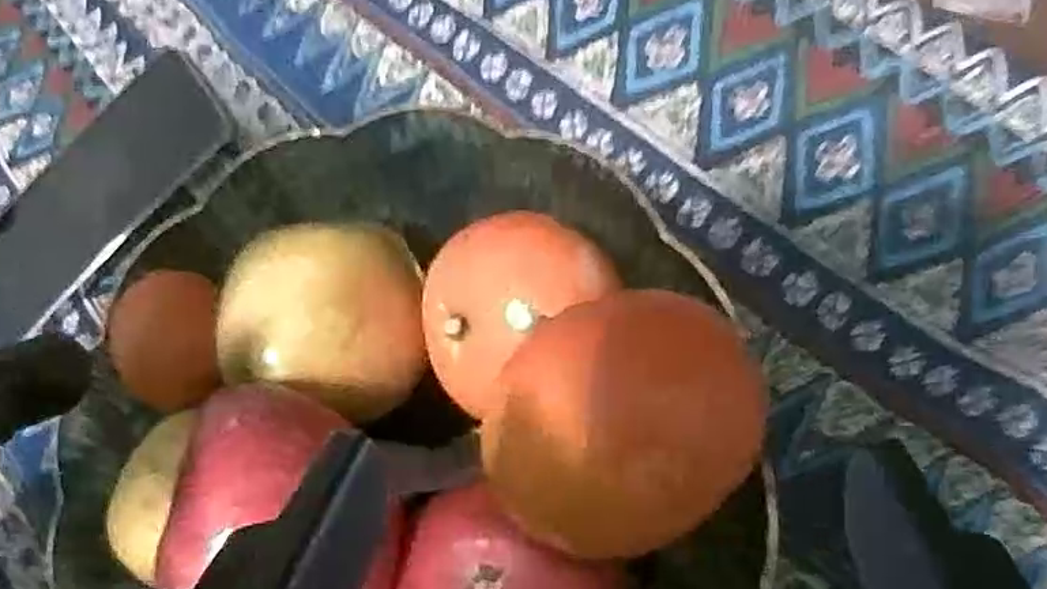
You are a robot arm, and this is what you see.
Splitting the image down the middle, would the left piece hold less or more of the black phone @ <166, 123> than the right piece?
Options: more | less
more
In a horizontally mirrored copy of this shot, the larger orange @ <628, 418> sits on which side of the black phone, left or right?
Options: left | right
left
Suppose one were moved onto the camera's line of sight to the other, both keeping their distances. Which of the larger orange @ <628, 418> or the black phone would be blocked?
Options: the black phone | the larger orange
the black phone
Suppose a sound pulse were emitted from the camera. Which would it hit sooner, the black phone or the larger orange @ <628, 418>?
Options: the black phone | the larger orange
the larger orange
